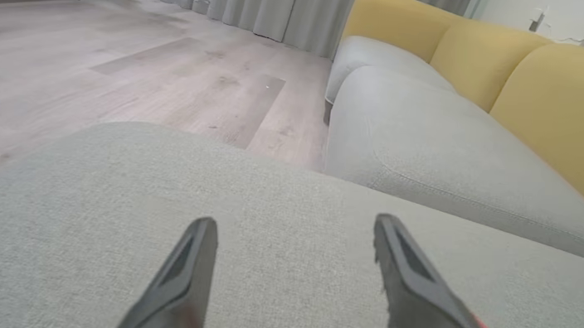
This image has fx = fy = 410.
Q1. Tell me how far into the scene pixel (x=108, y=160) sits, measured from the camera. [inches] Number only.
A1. 15.7

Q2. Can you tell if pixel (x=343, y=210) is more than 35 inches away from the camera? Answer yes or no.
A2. No.

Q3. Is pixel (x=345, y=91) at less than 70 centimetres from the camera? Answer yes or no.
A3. No.

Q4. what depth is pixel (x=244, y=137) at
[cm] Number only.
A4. 153.5

